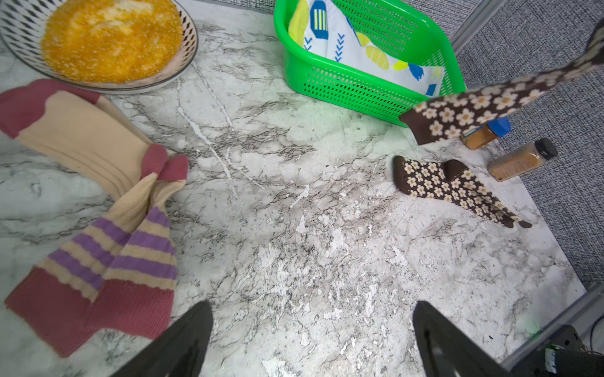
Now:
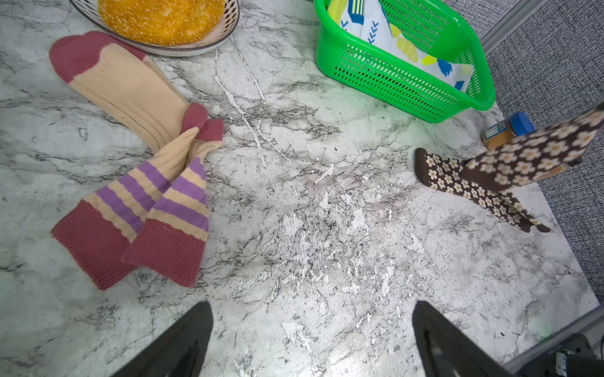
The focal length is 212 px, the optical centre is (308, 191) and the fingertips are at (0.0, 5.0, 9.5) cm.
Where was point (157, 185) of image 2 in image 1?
[116, 239]
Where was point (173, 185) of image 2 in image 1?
[131, 240]
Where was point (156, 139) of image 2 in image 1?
[116, 185]
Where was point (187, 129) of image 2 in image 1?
[146, 176]
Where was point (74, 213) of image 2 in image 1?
[27, 281]
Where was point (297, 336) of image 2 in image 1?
[278, 373]
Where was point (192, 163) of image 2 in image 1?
[150, 213]
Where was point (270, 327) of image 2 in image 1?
[250, 368]
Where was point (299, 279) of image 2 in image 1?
[278, 312]
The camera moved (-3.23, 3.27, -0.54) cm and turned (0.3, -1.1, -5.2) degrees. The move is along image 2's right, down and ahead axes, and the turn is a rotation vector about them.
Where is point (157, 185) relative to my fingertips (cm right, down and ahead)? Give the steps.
Match in image 1: (116, 239)
Lens distortion: small
Without the rotation = (116, 239) rotated by (-0.3, 1.1, 5.2) degrees = (120, 222)
Disparity in x = 120 - 157 = -37 px
Pixels from centre = 120 - 308 = -188 px
Depth = (focal length × move right - pixels from centre × move ahead) / disparity = (212 × (-3.23) - (-188) × (-0.54)) / (-37) = (-684.76 - 101.52) / (-37) = -786.28 / (-37) = 21.3 cm
Right of the camera = (x - centre x) × depth / focal length = (157 - 308) × 21.3 / 212 = -15.2 cm
Down from the camera = (y - centre y) × depth / focal length = (185 - 191) × 21.3 / 212 = -0.6 cm
Offset = (right, down, depth) - fingertips = (-15.2, -0.6, 21.3) - (0.0, 5.0, 9.5) = (-15.2, -5.6, 11.8) cm
Between the fingers? no
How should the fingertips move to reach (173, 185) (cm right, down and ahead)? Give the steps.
Match in image 1: (131, 240)
Lens distortion: small, but non-square pixels can throw off triangulation
Depth ≈ 19.5 cm
Right of the camera = (x - centre x) × depth / focal length = (173 - 308) × 19.5 / 212 = -12.4 cm
Down from the camera = (y - centre y) × depth / focal length = (185 - 191) × 19.5 / 212 = -0.6 cm
Offset = (right, down, depth) - fingertips = (-12.4, -0.6, 19.5) - (0.0, 5.0, 9.5) = (-12.4, -5.6, 10.0) cm
Between the fingers? no
